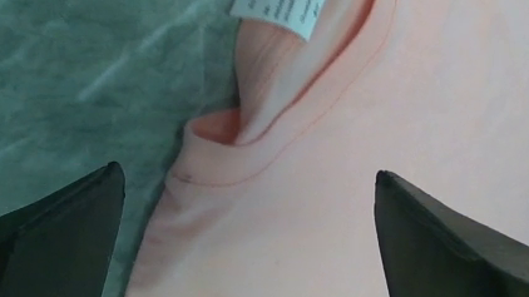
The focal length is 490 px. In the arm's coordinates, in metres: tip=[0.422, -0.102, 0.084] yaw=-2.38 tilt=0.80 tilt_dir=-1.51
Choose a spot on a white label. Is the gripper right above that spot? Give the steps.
White label: at (278, 0)
Where the gripper would land: (162, 121)
Offset right in the picture ≈ 0.043 m
Offset up in the picture ≈ 0.049 m
Picture right, in the arm's axes = (cos(yaw), sin(yaw)) = (cos(-2.38), sin(-2.38)) = (-0.724, -0.690)
Picture up, in the arm's axes = (-sin(yaw), cos(yaw)) = (0.690, -0.724)
Move = offset right * picture right + offset up * picture up = 0.043 * (-0.724, -0.690) + 0.049 * (0.690, -0.724) = (0.003, -0.065) m
Goal = tip + move = (0.422, -0.102) + (0.003, -0.065) = (0.425, -0.167) m
Length of the move = sqrt(0.003^2 + (-0.065)^2) = 0.065 m
Lined up (within 0.02 m)? 0.065 >= 0.02, so no
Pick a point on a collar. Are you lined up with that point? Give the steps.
Collar: at (281, 118)
Where the gripper would land: (162, 121)
Offset right in the picture ≈ 0.053 m
Offset up in the picture ≈ -0.005 m
Picture right, in the arm's axes = (cos(yaw), sin(yaw)) = (cos(-2.38), sin(-2.38)) = (-0.724, -0.690)
Picture up, in the arm's axes = (-sin(yaw), cos(yaw)) = (0.690, -0.724)
Move = offset right * picture right + offset up * picture up = 0.053 * (-0.724, -0.690) + (-0.005) * (0.690, -0.724) = (-0.042, -0.033) m
Goal = tip + move = (0.422, -0.102) + (-0.042, -0.033) = (0.380, -0.135) m
Length of the move = sqrt((-0.042)^2 + (-0.033)^2) = 0.053 m
Lined up (within 0.02 m)? 0.053 >= 0.02, so no
